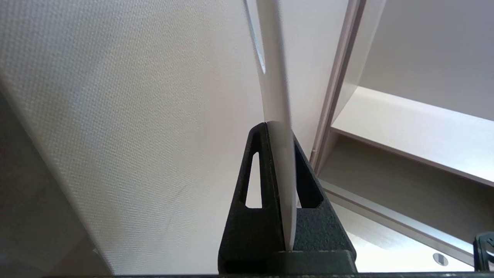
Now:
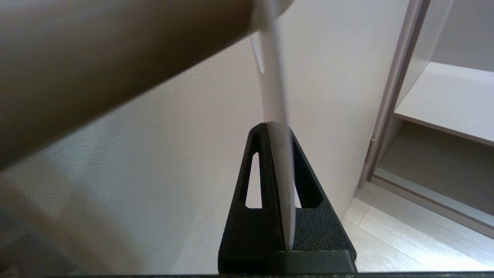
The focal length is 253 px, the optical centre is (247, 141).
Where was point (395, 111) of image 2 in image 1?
[332, 125]
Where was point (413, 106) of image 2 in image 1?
[348, 121]
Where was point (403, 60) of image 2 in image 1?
[337, 80]
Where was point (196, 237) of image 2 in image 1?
[147, 209]
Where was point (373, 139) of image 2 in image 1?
[313, 151]
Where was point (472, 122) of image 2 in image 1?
[391, 137]
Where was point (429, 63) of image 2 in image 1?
[357, 87]
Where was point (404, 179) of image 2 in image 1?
[340, 188]
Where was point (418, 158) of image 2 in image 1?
[351, 169]
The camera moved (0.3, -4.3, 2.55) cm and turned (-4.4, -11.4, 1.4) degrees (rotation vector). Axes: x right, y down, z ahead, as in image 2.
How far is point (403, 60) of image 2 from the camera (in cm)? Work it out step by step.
Match in image 1: (337, 80)
Lens distortion: small
With the camera's turn undone = (337, 80) rotated by (4.4, 11.4, -1.4) degrees = (400, 49)
Disparity in y = 49 - 60 = -11 px
Pixels from centre = 49 - 141 = -92 px
Depth = (focal length × move down - pixels from centre × move ahead) / disparity = (253 × (-4.3) - (-92) × 2.55) / (-11) = (-1087.9 - (-234.6)) / (-11) = -853.3 / (-11) = 77.6 cm
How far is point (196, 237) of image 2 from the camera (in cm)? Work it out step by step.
Match in image 1: (147, 209)
Lens distortion: small
With the camera's turn undone = (147, 209) rotated by (4.4, 11.4, -1.4) degrees = (204, 187)
Disparity in y = 187 - 237 = -50 px
Pixels from centre = 187 - 141 = 46 px
Depth = (focal length × move down - pixels from centre × move ahead) / disparity = (253 × (-4.3) - 46 × 2.55) / (-50) = (-1087.9 - 117.3) / (-50) = -1205.2 / (-50) = 24.1 cm
